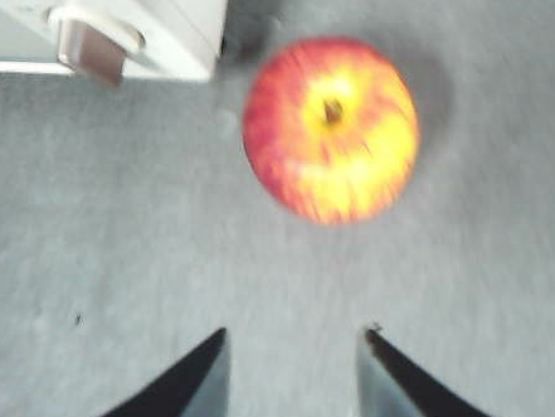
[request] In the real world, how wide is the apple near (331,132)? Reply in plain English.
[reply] 7.0cm or so.
